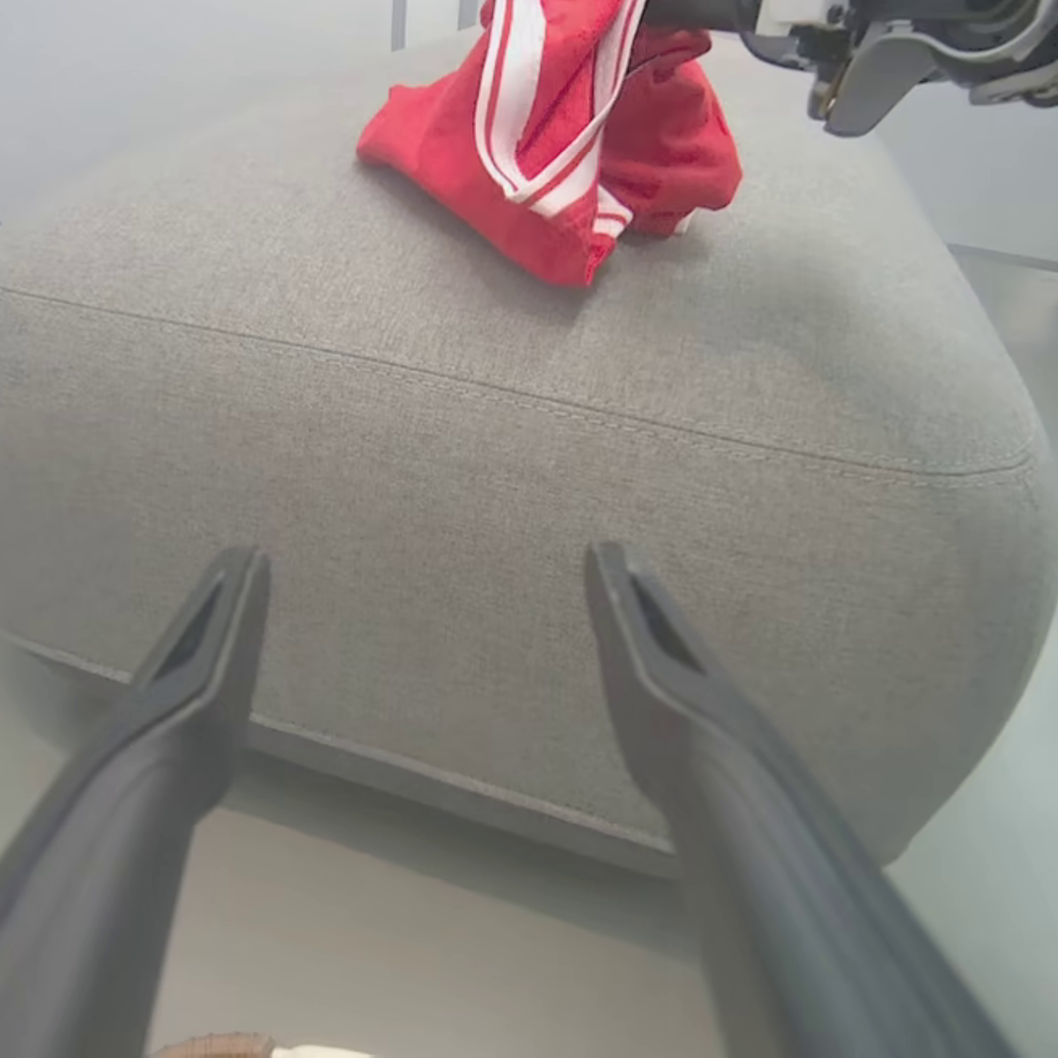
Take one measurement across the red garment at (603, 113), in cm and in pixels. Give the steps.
Actual size ≈ 12.9 cm
Endpoints: (485, 33), (729, 200)
Size in pixels = sqrt((729 - 485)^2 + (200 - 33)^2) = 296 px
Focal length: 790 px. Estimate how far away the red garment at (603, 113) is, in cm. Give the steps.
Distance = focal length * actual size / size in pixels = 790 * 12.9 / 296 = 34.4 cm
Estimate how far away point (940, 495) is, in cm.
29.2
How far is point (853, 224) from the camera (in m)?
0.415
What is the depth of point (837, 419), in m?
0.301
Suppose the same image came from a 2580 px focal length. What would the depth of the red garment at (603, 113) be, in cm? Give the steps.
Distance = focal length * actual size / size in pixels = 2580 * 12.9 / 296 = 112.4 cm
